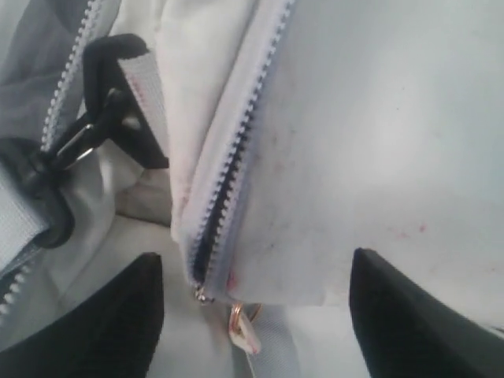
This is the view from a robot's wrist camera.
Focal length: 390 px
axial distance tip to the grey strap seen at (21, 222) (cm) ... 1.9
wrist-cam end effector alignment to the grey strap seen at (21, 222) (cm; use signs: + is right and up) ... -8.0, +0.8
